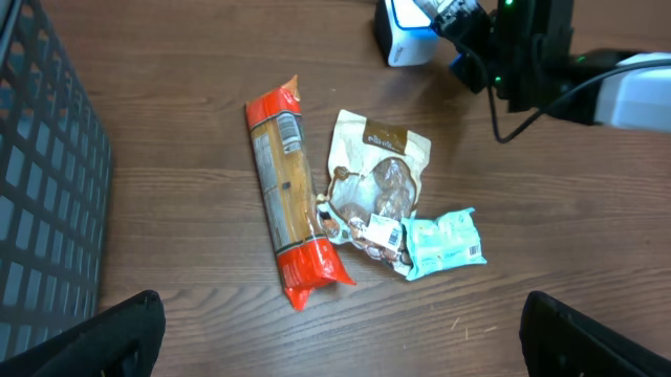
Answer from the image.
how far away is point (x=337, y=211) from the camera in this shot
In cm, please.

45.5 cm

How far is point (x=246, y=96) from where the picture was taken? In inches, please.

20.6 in

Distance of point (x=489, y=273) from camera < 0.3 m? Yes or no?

no

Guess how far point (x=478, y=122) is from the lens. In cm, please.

59.5 cm

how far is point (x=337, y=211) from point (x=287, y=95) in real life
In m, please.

0.171 m

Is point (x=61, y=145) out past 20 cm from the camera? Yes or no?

yes

